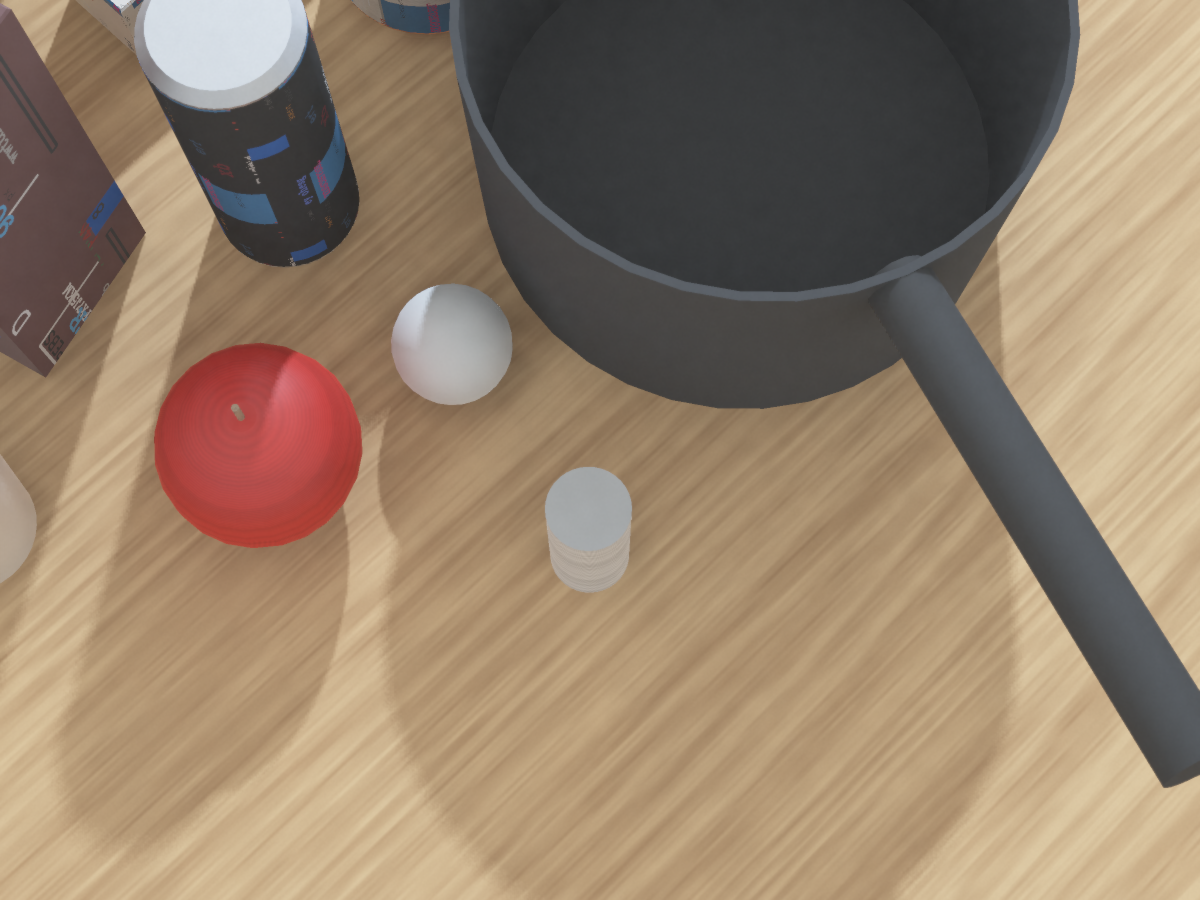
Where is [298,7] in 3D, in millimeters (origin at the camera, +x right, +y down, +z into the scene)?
(-93, -136, 557)

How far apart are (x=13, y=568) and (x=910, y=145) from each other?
0.362 metres

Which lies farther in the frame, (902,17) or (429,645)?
(902,17)

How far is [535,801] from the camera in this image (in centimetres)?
61.8

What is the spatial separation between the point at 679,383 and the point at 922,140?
0.459 ft

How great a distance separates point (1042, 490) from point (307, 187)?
0.267 m

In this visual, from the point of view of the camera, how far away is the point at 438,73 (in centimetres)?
69.7

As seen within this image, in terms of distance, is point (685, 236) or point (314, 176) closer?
point (314, 176)

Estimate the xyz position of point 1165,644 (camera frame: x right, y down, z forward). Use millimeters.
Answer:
(154, 53, 495)

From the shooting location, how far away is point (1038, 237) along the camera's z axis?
2.222 feet

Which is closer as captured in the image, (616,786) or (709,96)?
(616,786)

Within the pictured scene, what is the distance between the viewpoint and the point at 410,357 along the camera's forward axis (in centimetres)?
62.7

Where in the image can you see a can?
(253,122)

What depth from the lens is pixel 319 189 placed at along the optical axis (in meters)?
0.625

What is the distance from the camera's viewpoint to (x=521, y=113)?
2.256 feet

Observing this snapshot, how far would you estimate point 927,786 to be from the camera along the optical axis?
2.033ft

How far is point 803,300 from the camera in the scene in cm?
54.7

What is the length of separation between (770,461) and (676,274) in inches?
3.07
